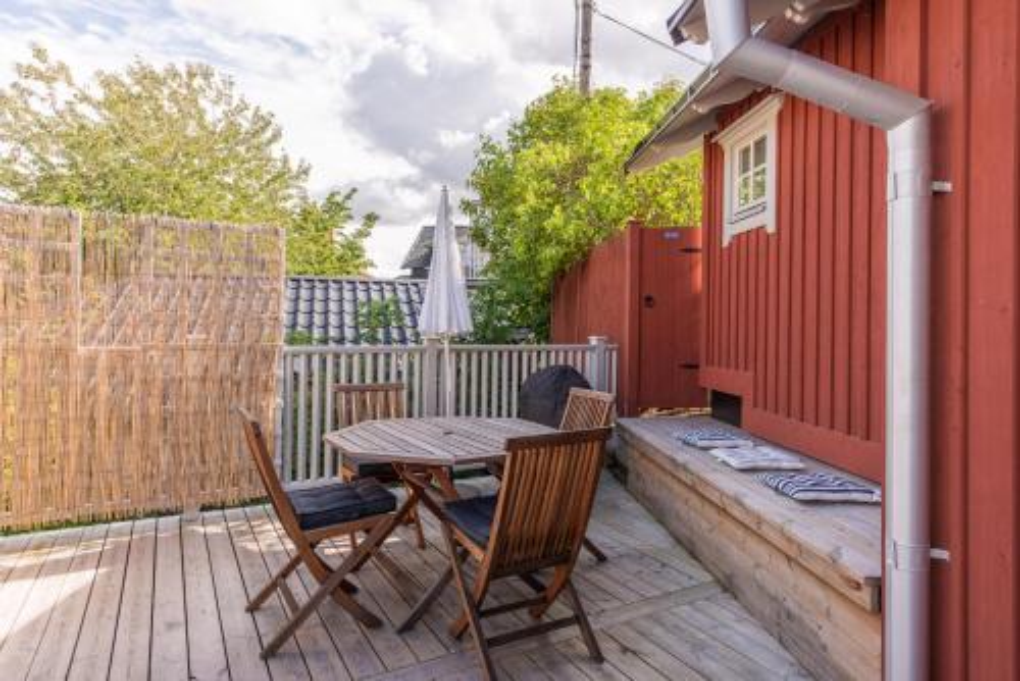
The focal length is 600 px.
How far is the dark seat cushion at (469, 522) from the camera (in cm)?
282.0
